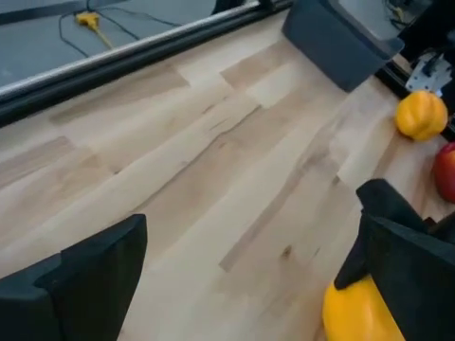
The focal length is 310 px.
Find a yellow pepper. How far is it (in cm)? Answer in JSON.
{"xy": [421, 115], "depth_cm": 51.7}
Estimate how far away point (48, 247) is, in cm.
24.7
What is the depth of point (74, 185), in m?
0.28
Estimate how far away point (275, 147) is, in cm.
40.8
